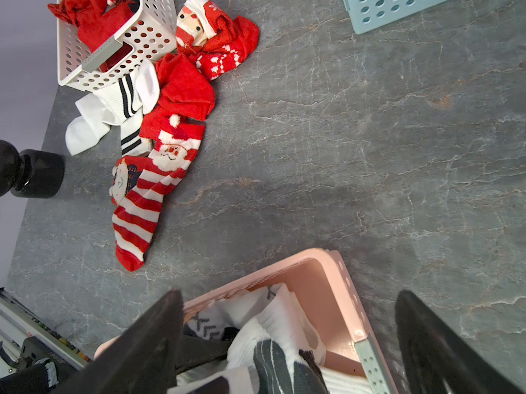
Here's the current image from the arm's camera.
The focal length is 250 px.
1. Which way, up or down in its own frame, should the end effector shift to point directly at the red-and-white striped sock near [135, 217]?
down
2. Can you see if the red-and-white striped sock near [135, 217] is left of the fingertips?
yep
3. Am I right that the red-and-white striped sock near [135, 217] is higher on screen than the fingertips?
yep
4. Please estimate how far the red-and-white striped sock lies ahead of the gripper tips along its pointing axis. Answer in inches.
9.2 inches
